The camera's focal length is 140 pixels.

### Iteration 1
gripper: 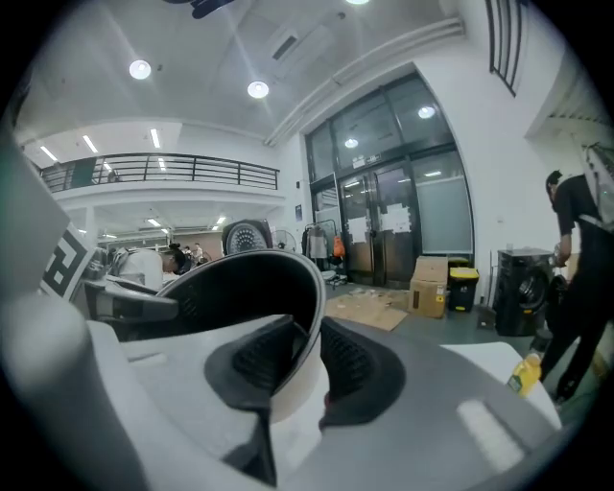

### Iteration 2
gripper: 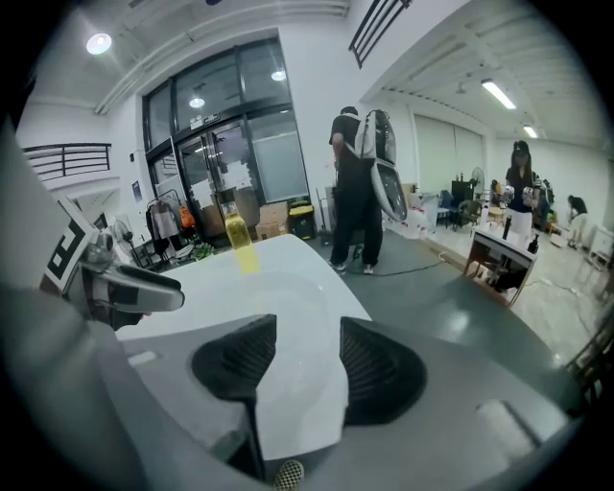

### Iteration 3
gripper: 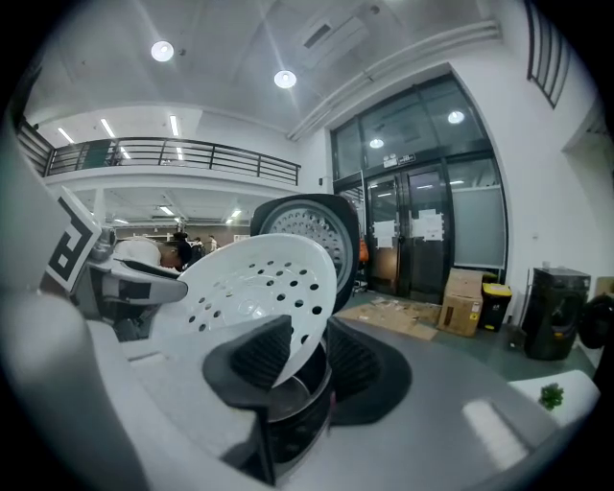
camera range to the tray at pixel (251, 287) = 0.17 metres
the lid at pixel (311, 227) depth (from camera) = 0.29 metres
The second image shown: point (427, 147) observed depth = 2.22 metres
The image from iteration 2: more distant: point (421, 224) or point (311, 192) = point (311, 192)
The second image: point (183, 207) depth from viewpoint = 2.20 metres
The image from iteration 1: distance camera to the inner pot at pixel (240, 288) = 0.18 metres
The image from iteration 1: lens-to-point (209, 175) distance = 3.21 metres
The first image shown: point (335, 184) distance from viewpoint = 3.28 metres
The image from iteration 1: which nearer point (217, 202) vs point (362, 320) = point (362, 320)
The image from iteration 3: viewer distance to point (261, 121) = 3.40 metres
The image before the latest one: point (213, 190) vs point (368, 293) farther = point (213, 190)
